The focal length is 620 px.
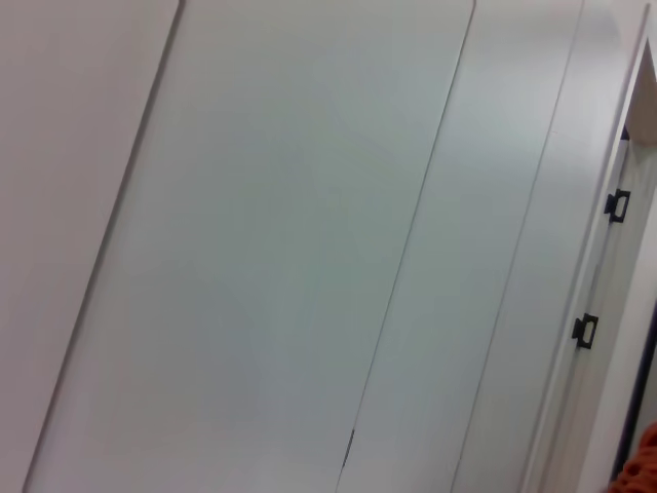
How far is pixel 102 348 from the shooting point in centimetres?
39.3

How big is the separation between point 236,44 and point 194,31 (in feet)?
0.123

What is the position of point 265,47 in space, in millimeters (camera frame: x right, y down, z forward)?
(-41, -147, 459)

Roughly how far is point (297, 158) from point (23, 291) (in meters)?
0.237

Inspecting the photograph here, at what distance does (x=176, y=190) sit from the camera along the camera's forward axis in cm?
41.6

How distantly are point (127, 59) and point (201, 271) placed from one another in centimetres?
15.1

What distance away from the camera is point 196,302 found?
1.473ft

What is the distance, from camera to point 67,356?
0.378 metres

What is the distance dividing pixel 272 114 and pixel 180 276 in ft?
0.469

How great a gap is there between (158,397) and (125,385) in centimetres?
3.2

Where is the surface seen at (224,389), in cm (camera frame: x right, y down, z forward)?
(-7.6, 11.0, 48.9)

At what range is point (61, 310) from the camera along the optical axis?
1.209 feet

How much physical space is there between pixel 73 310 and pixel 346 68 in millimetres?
305

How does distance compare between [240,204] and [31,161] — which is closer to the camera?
[31,161]

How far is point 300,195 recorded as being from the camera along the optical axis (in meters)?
0.520

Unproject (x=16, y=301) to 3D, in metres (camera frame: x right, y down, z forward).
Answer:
(-0.167, 0.029, 0.347)

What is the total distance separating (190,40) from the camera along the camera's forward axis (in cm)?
40.5

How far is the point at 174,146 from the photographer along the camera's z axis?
0.409 metres

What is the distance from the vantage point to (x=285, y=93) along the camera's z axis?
0.484m
